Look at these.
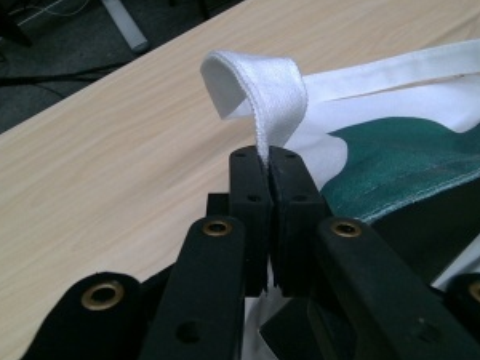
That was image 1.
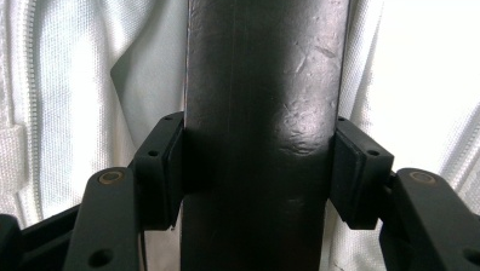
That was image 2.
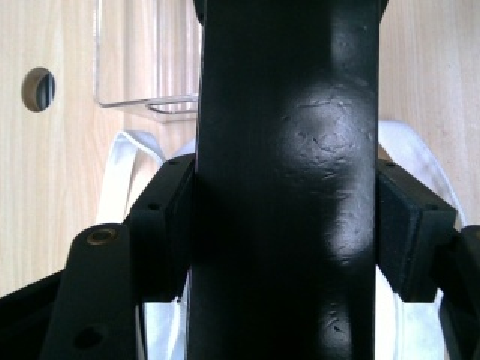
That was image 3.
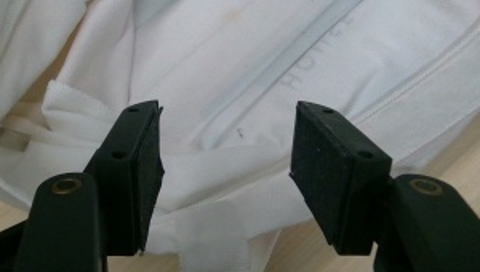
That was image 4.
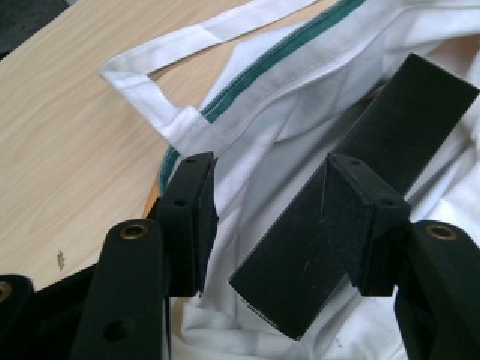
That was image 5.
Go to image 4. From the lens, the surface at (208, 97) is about 19 cm away.
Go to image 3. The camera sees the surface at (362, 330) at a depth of 8 cm.
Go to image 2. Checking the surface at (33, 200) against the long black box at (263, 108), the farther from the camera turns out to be the surface at (33, 200).
